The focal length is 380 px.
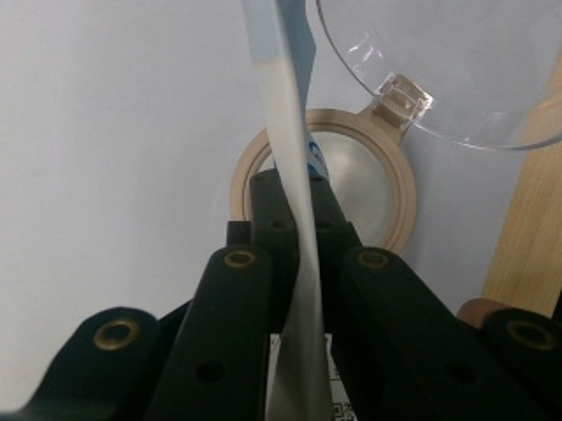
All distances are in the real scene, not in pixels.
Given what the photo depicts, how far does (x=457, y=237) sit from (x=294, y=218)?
0.608 feet

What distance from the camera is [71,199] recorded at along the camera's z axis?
0.926ft

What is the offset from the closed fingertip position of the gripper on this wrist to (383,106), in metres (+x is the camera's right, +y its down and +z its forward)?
(0.037, -0.044, 0.043)

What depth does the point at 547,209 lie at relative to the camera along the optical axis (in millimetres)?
252

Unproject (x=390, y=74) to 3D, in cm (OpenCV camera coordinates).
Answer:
(4.0, -4.9, 14.0)

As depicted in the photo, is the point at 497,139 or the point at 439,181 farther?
the point at 439,181

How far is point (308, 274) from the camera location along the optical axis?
86mm

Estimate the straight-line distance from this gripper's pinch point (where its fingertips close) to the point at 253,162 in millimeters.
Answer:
62

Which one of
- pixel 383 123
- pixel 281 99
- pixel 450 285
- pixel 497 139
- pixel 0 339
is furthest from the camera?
pixel 0 339

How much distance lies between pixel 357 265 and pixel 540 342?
1.25 inches

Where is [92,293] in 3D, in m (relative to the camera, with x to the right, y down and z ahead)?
(-0.144, 0.063, 0.281)

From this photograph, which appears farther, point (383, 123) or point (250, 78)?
point (250, 78)

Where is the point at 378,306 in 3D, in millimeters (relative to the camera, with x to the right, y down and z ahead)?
(17, 16, 66)

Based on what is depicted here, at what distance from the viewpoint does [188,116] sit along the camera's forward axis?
0.877ft

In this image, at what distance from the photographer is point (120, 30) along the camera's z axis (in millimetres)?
273

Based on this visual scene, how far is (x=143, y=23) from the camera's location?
10.64 inches

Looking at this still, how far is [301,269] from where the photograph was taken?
0.088 meters

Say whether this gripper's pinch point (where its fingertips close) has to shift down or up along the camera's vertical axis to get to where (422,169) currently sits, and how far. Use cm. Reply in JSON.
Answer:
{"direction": "up", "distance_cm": 2.8}

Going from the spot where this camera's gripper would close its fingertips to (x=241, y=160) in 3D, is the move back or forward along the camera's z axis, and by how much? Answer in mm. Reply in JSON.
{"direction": "forward", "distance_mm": 56}

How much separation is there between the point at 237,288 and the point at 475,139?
0.098m

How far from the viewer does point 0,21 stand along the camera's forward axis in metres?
0.288

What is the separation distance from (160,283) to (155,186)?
7.0 cm

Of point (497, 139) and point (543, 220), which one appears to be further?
point (543, 220)

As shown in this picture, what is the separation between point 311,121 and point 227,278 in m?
0.105

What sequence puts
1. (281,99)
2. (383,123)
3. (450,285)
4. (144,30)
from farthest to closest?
1. (144,30)
2. (450,285)
3. (383,123)
4. (281,99)

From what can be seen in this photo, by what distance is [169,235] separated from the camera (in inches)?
10.69
